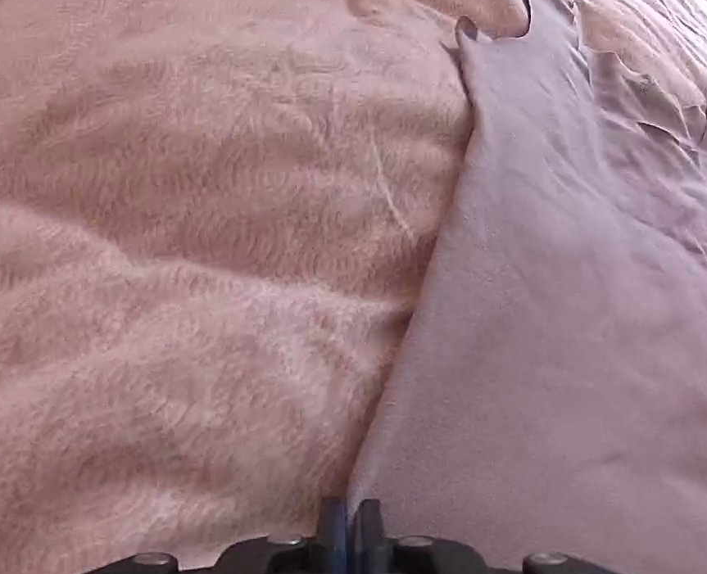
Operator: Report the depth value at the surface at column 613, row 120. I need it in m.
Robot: Maybe 0.411 m.
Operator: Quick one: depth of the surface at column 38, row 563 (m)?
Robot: Depth: 0.125 m.
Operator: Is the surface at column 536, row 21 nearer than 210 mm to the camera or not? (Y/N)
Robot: N
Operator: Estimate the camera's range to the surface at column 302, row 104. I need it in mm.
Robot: The depth is 237 mm.
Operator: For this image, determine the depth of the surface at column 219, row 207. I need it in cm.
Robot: Around 20.9 cm.
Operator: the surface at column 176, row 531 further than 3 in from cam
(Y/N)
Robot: Y
